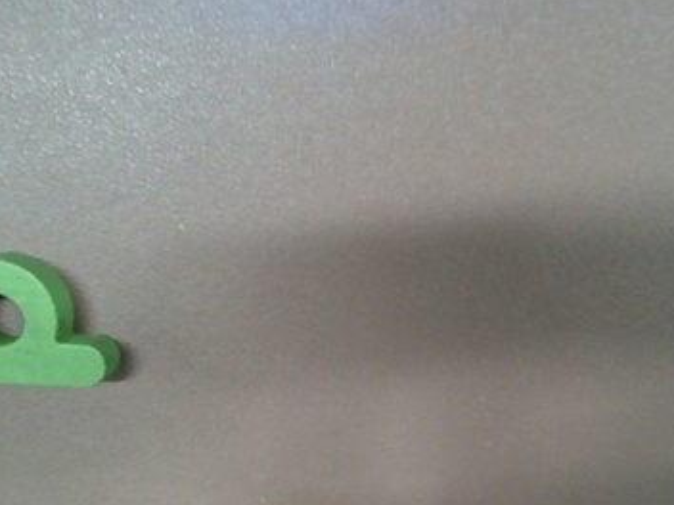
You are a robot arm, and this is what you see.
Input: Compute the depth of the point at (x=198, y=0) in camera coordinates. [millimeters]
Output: 141 millimeters.
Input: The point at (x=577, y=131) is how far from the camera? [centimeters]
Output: 13.8 centimeters.
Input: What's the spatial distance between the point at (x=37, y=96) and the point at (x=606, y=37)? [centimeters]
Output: 10.6 centimeters.
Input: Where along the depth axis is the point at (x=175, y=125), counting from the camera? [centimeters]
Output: 14.4 centimeters.
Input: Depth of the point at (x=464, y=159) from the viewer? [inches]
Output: 5.5 inches.
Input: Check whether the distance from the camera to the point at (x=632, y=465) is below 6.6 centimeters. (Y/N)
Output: N.
